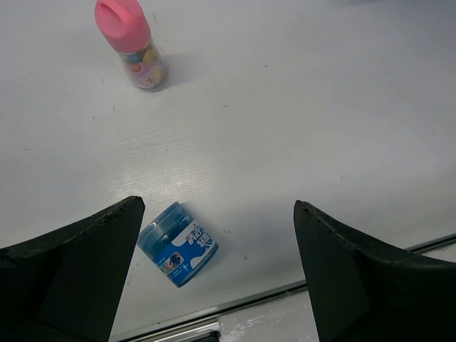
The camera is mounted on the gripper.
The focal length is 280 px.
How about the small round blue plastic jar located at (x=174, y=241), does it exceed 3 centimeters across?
yes
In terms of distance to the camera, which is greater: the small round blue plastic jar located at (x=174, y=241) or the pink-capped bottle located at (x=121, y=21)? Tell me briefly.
The small round blue plastic jar is further away.
